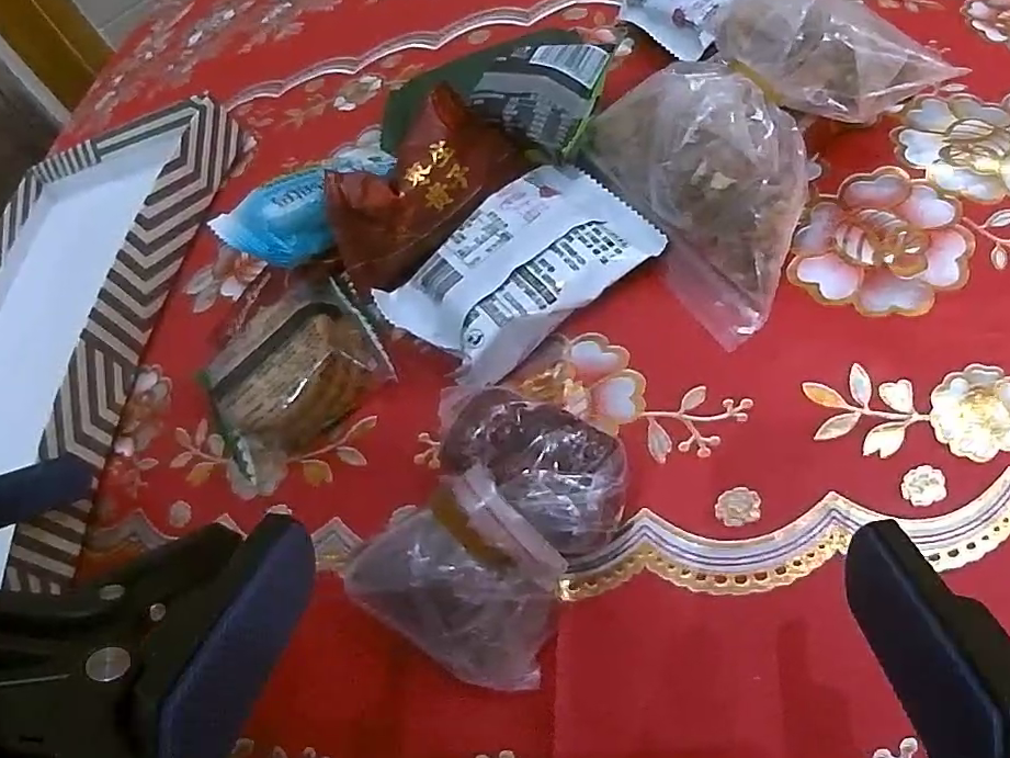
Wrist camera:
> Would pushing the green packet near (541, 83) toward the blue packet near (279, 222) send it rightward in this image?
No.
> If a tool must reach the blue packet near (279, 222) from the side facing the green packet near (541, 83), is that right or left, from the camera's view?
Right.
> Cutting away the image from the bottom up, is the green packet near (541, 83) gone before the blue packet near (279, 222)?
No.
